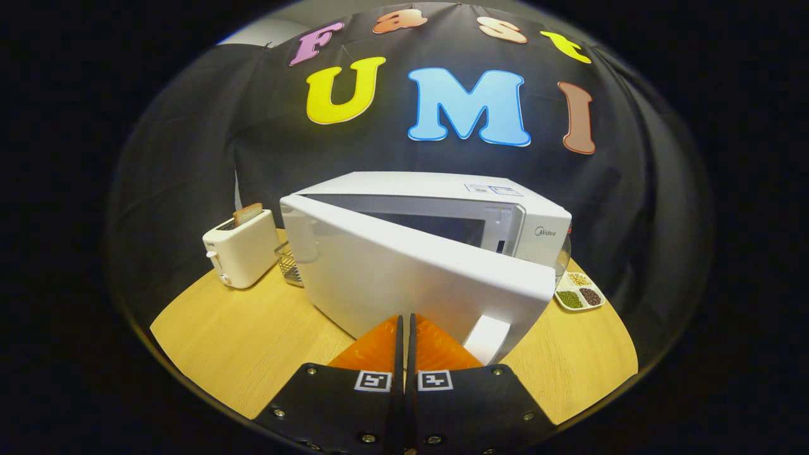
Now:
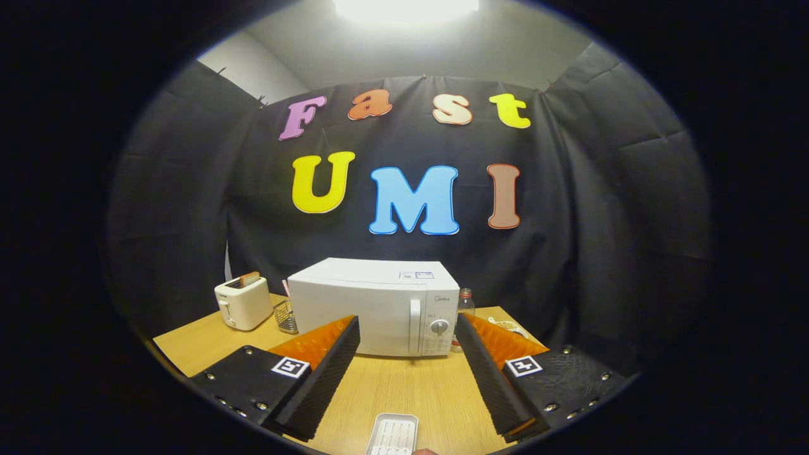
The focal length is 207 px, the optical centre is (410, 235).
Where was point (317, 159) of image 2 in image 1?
[337, 69]
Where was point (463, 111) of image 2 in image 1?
[515, 33]
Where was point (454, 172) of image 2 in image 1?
[518, 78]
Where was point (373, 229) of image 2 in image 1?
[413, 134]
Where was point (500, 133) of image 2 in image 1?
[563, 58]
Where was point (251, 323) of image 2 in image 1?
[249, 277]
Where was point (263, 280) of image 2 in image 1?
[266, 214]
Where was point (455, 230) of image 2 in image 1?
[526, 141]
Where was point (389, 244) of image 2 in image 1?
[436, 154]
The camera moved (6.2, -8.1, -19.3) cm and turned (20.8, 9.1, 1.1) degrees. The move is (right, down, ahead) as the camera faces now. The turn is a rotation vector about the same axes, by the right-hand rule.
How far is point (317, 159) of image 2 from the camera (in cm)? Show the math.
Same point in image 1: (337, 69)
Lens distortion: too large to triangulate
Estimated depth ≈ 81.5 cm
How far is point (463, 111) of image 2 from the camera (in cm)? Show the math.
Same point in image 1: (515, 33)
Lens distortion: too large to triangulate
Estimated depth ≈ 75.5 cm
